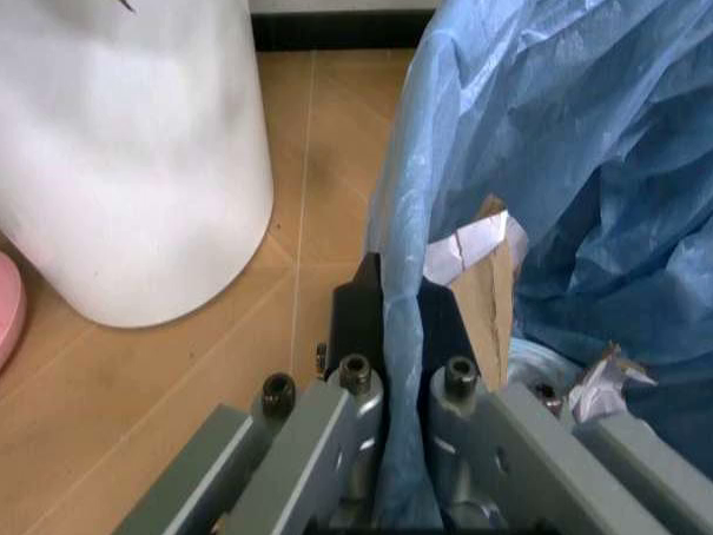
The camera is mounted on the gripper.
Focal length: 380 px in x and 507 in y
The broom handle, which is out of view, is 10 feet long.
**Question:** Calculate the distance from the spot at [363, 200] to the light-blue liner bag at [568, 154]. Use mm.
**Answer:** The distance is about 451 mm.

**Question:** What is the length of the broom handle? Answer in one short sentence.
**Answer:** The broom handle is 10 feet long.

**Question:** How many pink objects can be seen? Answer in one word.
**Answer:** One

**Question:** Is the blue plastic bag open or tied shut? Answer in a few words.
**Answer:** Open

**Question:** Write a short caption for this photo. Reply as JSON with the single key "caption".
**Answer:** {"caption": "A gripper holding the edge of a blue plastic bag above a tan floor"}

